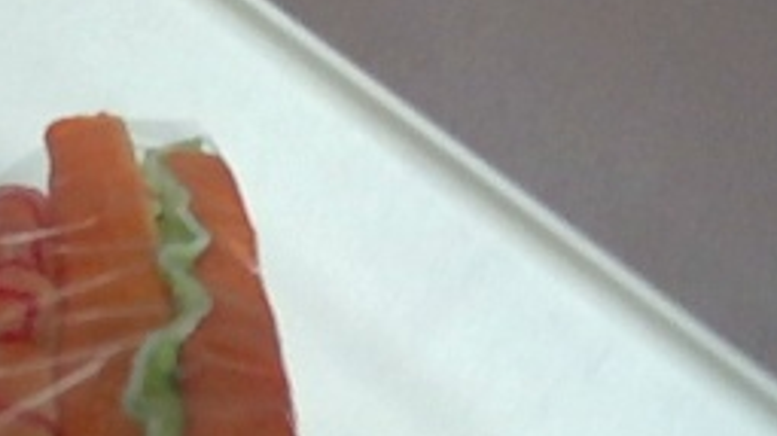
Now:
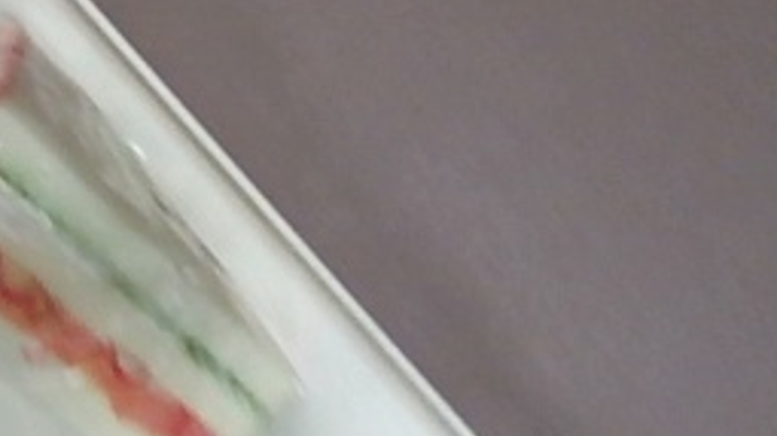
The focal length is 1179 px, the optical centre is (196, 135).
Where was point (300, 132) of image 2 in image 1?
[649, 208]
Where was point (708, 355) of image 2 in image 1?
out of view
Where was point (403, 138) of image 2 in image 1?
[759, 190]
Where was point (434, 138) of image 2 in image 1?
out of view
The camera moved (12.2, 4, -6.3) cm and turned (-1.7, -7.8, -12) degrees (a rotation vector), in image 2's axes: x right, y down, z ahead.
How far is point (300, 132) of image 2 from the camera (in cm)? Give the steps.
In image 1: (649, 208)
Lens distortion: small
Corrected for the turn = (649, 208) rotated by (1.7, 7.8, 12) degrees = (818, 292)
Disparity in x = 818 - 300 = 518 px
Pixels from centre = 818 - 196 = 622 px
Depth = (focal length * move right - pixels from centre * move ahead) / disparity = (1179 * 12.2 - 622 * (-6.3)) / 518 = (14383.8 - (-3918.6)) / 518 = 18302.4 / 518 = 35.3 cm
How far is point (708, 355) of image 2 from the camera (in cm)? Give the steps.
In image 1: out of view, so can't triangulate
Depth by eye: about 34.2 cm
